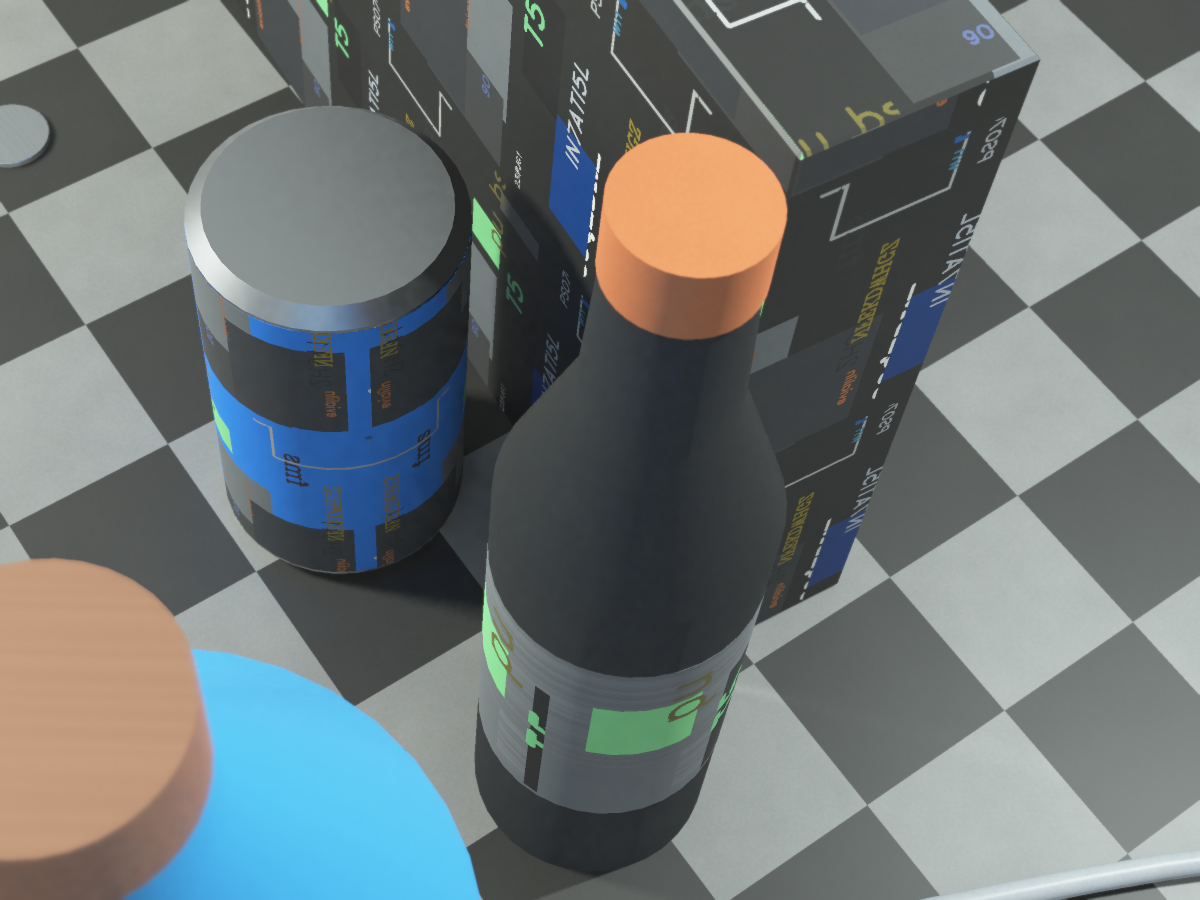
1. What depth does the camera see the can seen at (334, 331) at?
17.3 inches
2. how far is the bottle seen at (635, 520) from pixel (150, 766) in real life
7.7 inches
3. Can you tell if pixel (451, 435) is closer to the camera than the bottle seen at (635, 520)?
Nope
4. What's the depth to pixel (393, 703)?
20.5 inches
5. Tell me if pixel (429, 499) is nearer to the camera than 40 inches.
Yep
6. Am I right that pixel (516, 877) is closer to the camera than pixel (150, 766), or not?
Nope
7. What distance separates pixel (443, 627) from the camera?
21.0 inches
